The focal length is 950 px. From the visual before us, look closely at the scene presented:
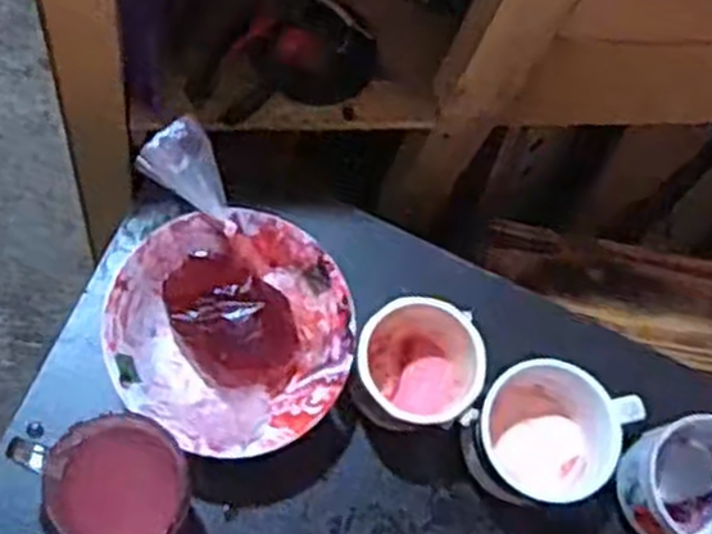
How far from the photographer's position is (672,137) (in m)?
0.95

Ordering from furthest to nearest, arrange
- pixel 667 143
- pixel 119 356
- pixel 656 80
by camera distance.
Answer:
pixel 667 143 > pixel 656 80 > pixel 119 356

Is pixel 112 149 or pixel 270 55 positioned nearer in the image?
pixel 112 149

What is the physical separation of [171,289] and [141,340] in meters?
0.04

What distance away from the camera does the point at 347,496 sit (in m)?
0.62

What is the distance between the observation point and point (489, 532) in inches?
24.77

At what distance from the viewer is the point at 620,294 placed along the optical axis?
843 mm

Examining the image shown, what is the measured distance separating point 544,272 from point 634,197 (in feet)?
0.80

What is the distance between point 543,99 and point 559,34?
0.14m

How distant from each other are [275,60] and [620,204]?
44.0 centimetres

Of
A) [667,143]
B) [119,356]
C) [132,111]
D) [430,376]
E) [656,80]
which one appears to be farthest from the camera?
[667,143]

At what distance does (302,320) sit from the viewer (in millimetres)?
624

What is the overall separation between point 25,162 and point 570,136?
0.88 meters

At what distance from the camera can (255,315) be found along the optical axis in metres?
0.60

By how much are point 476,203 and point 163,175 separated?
48.0 centimetres

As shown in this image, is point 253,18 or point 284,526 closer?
point 284,526

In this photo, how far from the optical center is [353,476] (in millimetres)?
629

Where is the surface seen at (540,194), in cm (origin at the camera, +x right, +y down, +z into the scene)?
(18.7, -7.4, 100.1)

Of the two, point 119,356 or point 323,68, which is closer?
point 119,356

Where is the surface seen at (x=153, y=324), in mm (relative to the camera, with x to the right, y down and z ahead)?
(-133, 37, 615)

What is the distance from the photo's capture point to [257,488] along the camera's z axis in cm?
61.7

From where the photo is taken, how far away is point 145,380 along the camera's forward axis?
590mm

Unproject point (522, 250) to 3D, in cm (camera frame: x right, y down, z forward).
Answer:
(13.7, -1.3, 80.7)
